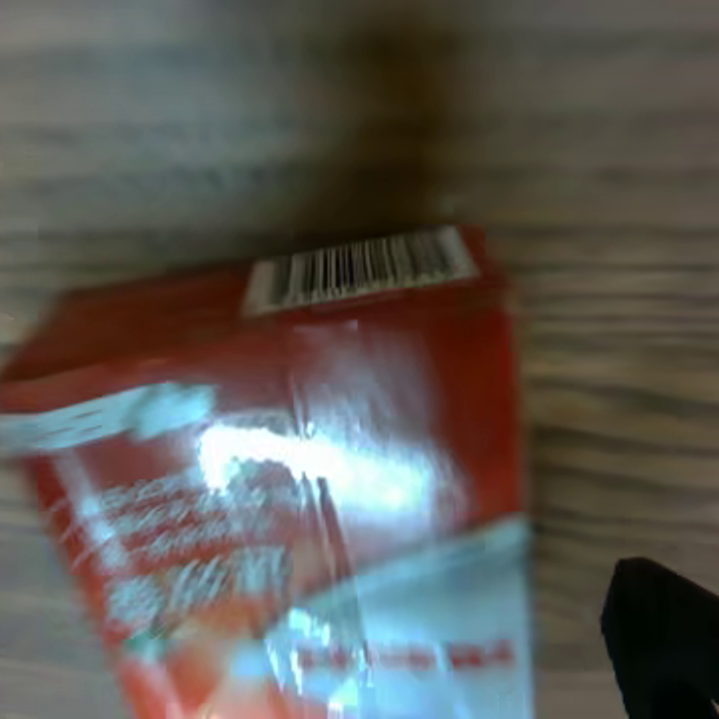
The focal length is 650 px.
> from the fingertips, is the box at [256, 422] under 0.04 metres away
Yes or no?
yes
